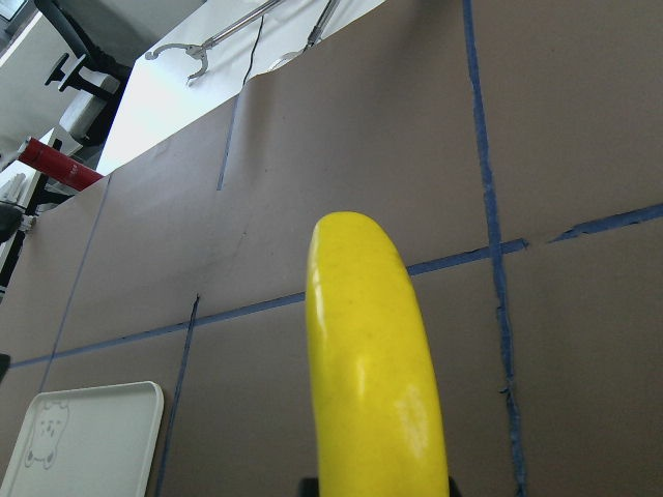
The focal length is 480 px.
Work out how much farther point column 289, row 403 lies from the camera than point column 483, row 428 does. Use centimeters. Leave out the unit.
12
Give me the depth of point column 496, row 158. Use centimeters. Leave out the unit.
42
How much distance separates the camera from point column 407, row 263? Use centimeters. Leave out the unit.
44
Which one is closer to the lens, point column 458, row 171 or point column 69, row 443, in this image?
point column 458, row 171
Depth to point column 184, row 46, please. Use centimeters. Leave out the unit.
114
